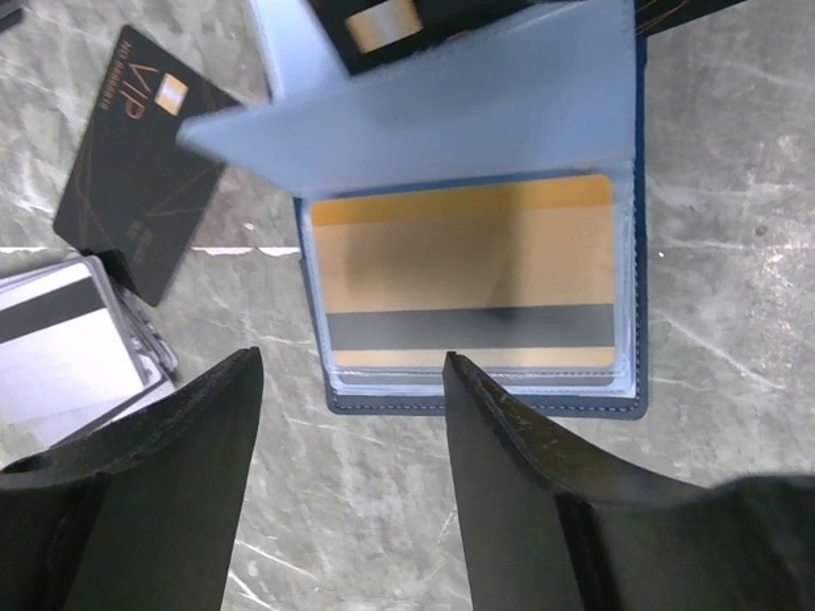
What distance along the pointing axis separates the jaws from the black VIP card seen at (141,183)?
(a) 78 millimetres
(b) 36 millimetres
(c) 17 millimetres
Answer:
a
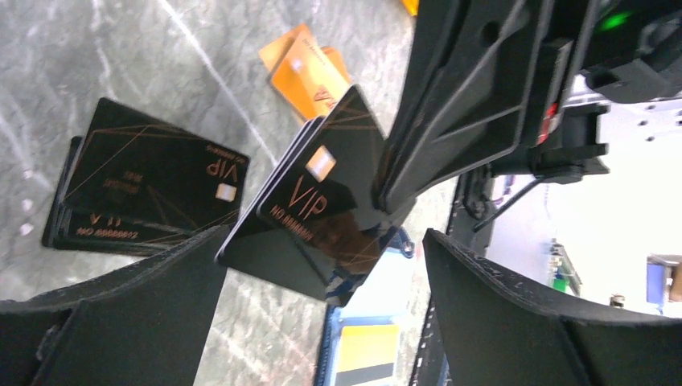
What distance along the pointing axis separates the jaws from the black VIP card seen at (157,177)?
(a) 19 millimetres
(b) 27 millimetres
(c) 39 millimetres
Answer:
c
